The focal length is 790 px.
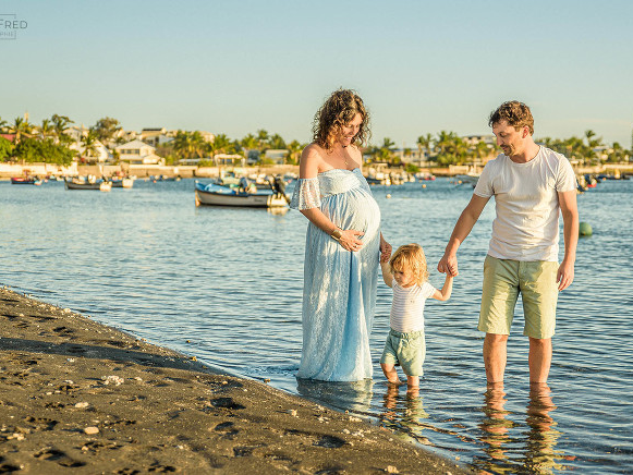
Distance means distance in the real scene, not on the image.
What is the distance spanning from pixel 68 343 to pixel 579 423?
4.55 m

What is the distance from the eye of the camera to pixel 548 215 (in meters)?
5.53

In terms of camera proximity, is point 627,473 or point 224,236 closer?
point 627,473

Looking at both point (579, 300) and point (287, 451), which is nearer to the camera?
point (287, 451)

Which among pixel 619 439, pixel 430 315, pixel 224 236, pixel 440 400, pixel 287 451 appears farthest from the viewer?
pixel 224 236

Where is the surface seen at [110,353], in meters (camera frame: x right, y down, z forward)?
(-1.82, 1.03, 7.02)

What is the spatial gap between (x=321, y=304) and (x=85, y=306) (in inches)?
262

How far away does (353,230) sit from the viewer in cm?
615

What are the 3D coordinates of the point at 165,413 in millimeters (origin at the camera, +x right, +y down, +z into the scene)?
(-950, 1106, 4980)

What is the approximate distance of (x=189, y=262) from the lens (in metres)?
19.7

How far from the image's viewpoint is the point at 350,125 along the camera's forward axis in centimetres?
590

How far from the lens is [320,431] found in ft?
16.0

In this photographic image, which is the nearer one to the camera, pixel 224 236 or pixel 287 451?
pixel 287 451

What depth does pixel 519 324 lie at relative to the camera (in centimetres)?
1092

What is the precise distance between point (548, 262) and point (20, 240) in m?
22.4

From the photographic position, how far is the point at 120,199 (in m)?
71.6

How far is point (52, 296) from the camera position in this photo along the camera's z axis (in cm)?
1294

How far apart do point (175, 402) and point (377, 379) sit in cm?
225

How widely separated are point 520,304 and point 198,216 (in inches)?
1409

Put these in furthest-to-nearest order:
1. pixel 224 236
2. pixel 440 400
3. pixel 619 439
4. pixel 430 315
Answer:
pixel 224 236
pixel 430 315
pixel 440 400
pixel 619 439

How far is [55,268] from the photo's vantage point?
17344 millimetres

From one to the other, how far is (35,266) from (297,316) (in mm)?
8793

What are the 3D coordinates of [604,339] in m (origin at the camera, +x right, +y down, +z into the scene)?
(3.58, 1.27, 9.63)
